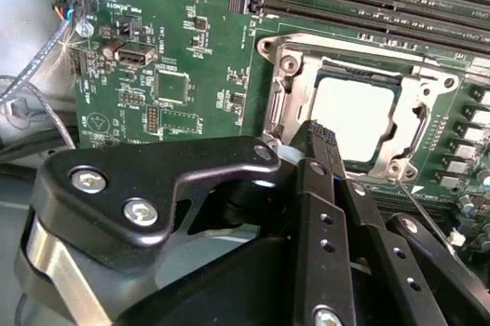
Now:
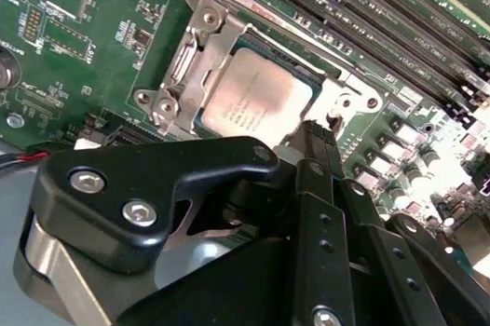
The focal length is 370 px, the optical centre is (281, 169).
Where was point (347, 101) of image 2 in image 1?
[427, 90]
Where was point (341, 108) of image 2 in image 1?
[423, 97]
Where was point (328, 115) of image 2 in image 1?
[413, 107]
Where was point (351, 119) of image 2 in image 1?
[434, 103]
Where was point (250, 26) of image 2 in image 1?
[324, 59]
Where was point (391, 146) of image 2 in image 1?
[479, 114]
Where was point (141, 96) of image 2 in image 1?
hidden
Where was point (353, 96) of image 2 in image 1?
[430, 83]
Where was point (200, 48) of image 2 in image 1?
[288, 91]
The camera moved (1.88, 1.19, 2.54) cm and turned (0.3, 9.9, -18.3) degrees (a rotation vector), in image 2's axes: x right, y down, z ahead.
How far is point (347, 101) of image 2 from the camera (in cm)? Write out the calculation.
Match in image 1: (427, 90)
Lens distortion: small
Corrected for the turn = (427, 90) rotated by (-0.3, -9.9, 18.3) degrees = (374, 134)
Shift in y = 134 - 101 = 33 px
Pixels from centre = 134 - 169 = -35 px
Depth = (focal length · move down - pixels from centre · move ahead) / shift = (370 · 1.19 - (-35) · 2.54) / 33 = (440.3 - (-88.9)) / 33 = 529.2 / 33 = 16.0 cm
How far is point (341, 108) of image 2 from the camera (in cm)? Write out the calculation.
Match in image 1: (423, 97)
Lens distortion: small
Corrected for the turn = (423, 97) rotated by (-0.3, -9.9, 18.3) degrees = (368, 139)
Shift in y = 139 - 108 = 31 px
Pixels from centre = 139 - 169 = -30 px
Depth = (focal length · move down - pixels from centre · move ahead) / shift = (370 · 1.19 - (-30) · 2.54) / 31 = (440.3 - (-76.2)) / 31 = 516.5 / 31 = 16.7 cm
